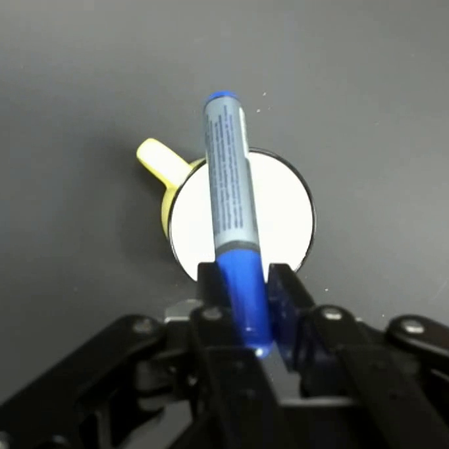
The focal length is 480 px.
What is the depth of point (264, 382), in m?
0.093
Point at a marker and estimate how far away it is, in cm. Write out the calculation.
Pixel: (228, 168)
Edges: (213, 227), (256, 222)
Span in pixels = sqrt((256 - 213)**2 + (227 - 222)**2) = 43 px
Actual span ~ 1.7 cm
Depth = focal length * actual span / span in pixels = 480 * 1.7 / 43 = 19.0 cm
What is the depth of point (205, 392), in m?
0.101
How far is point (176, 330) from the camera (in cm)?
12.9
